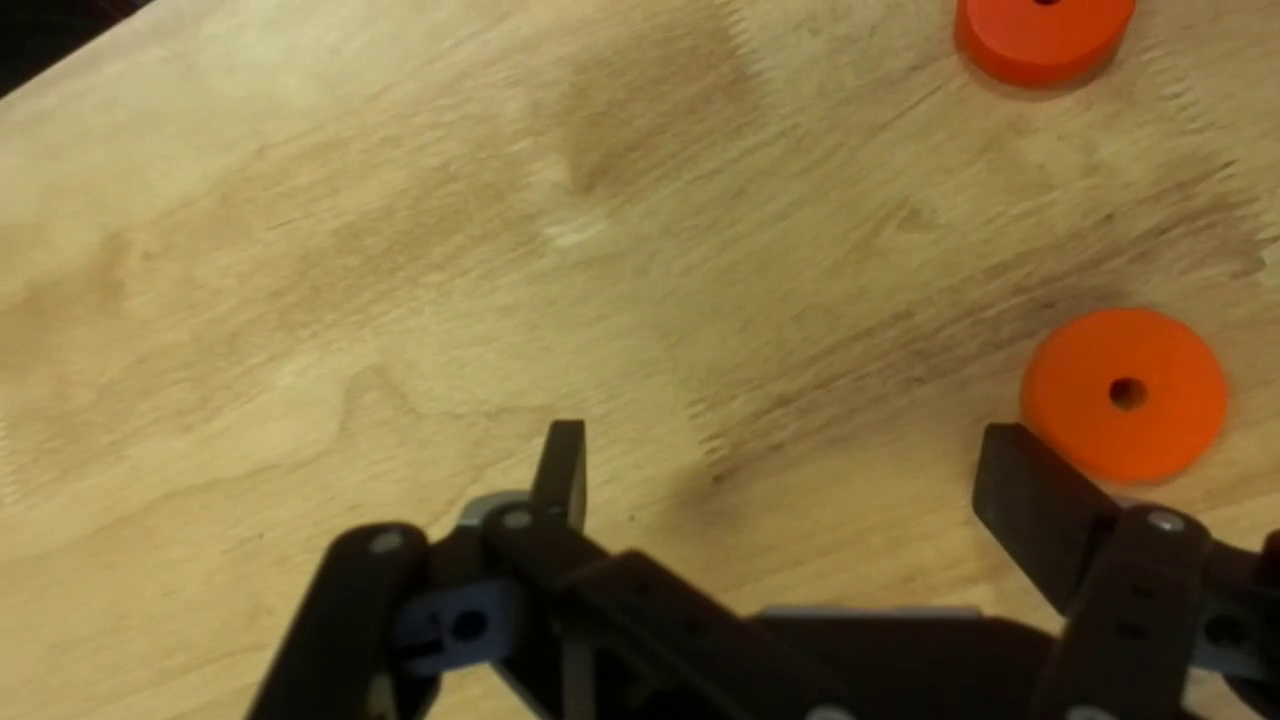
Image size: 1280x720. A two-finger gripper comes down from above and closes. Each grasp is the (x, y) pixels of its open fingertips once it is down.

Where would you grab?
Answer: [[1078, 269], [1164, 532]]

